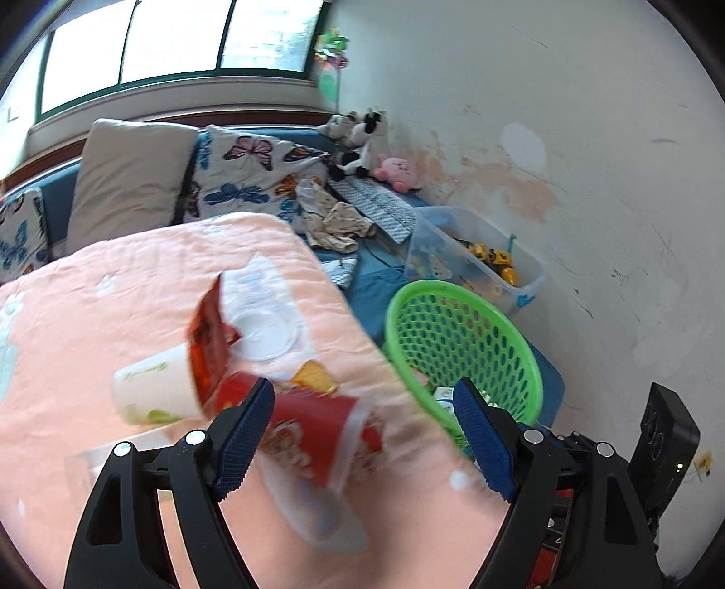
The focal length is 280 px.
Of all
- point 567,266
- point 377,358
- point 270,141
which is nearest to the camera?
point 377,358

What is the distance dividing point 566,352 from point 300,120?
1.700m

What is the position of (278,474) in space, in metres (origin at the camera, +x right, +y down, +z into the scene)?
(-0.071, 0.143, 0.202)

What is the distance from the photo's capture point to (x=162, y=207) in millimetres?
792

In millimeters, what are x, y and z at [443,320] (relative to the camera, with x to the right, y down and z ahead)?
(147, 21, 482)

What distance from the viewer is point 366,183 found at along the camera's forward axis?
3.725ft

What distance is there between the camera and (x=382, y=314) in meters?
0.816

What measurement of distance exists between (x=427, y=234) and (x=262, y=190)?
66.1cm

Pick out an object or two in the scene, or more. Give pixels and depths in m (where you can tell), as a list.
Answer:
- clear toy bin [472, 262]
- small yellow packet [312, 375]: 0.264 m
- red instant-noodle cup [316, 430]: 0.170 m
- white paper cup [154, 394]: 0.169 m
- pink quilt [113, 317]
- green mesh basket [462, 349]

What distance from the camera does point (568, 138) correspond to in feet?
1.894

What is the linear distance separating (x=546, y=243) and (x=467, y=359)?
597 millimetres

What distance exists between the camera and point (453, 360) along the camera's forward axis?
0.514 m

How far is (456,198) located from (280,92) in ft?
4.616

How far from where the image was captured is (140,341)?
9.68 inches

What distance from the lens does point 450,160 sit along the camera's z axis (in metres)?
0.981

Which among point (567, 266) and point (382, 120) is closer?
point (567, 266)

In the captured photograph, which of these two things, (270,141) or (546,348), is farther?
(270,141)

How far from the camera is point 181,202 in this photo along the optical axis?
880mm
